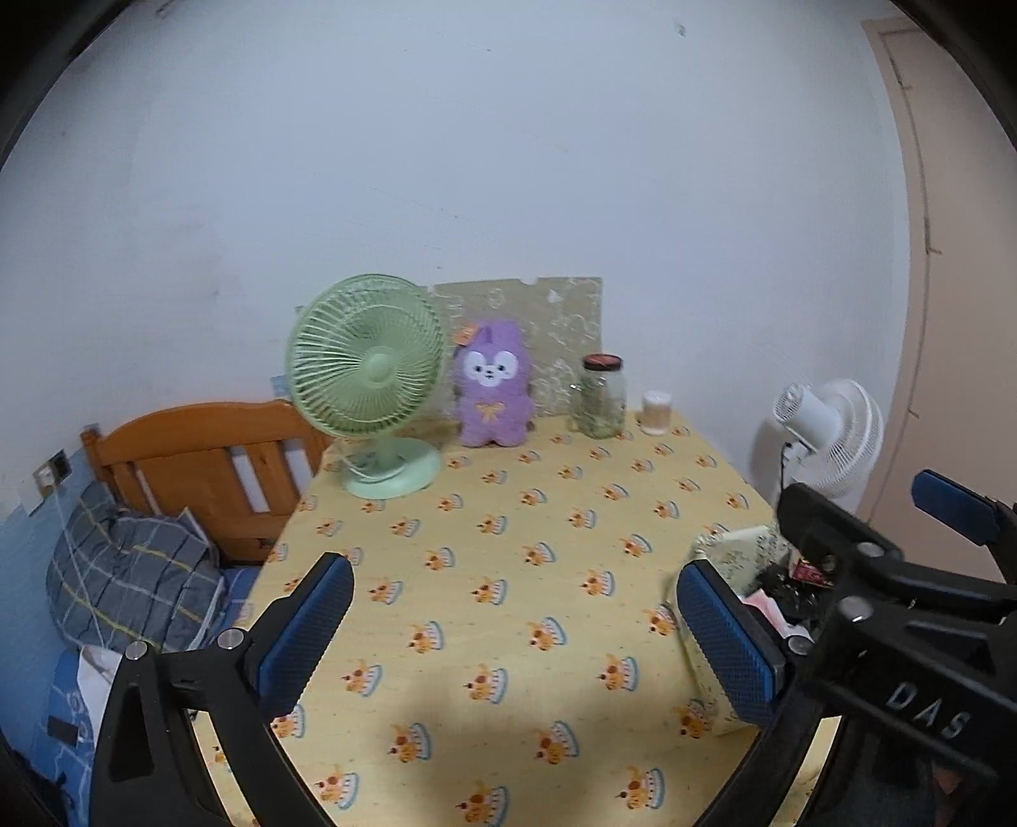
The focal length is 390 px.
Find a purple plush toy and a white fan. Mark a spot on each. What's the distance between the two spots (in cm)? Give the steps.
Purple plush toy: at (492, 366), depth ~ 66.5 cm
White fan: at (834, 423), depth ~ 64.4 cm
Offset across the image ~ 74.6 cm
Depth offset = 66.5 - 64.4 = 2.1 cm
Distance = sqrt(offset across the image**2 + depth offset**2) = sqrt(74.6**2 + 2.1**2) = 74.6 cm
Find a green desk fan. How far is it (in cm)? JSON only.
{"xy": [368, 348], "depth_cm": 43.5}
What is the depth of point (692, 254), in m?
0.667
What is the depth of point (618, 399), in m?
0.677
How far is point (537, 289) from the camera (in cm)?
68.8
